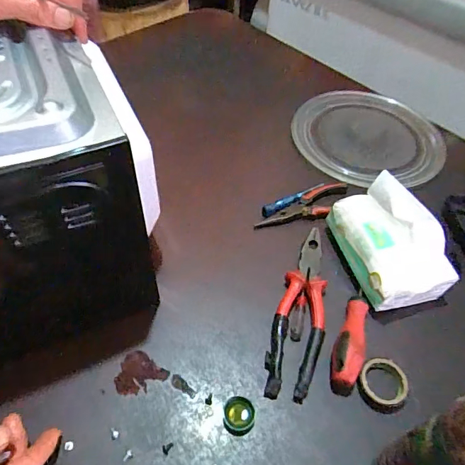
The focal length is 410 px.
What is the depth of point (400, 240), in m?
0.450
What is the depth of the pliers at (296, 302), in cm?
47.5
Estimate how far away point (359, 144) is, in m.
0.688
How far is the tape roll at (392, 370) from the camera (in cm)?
42.8
